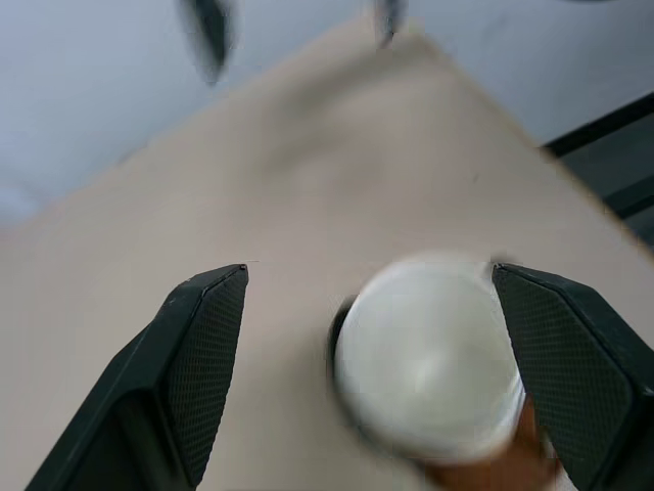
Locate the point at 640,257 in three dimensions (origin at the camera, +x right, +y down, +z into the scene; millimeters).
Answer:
(205, 7, 260)

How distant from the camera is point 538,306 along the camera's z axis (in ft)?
0.269

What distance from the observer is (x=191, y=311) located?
6.9 cm

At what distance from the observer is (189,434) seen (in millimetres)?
66

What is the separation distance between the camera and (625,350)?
0.202ft

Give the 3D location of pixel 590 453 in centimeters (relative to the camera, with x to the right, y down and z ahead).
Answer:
(4.4, 3.5, 6.7)

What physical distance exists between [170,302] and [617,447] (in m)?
0.079

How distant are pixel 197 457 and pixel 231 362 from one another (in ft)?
0.077

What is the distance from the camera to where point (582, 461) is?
0.068 meters

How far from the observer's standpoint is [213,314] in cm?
7.6

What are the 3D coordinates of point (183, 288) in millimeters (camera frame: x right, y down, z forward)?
(-29, 9, 82)

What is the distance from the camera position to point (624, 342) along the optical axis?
0.063 m

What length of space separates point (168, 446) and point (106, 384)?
0.014 m

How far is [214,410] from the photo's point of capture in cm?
7.8

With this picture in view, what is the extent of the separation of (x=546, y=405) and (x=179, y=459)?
6.9 centimetres

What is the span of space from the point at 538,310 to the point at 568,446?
0.025 m

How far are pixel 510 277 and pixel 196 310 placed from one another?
0.070 m

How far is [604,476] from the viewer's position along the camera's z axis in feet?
0.209
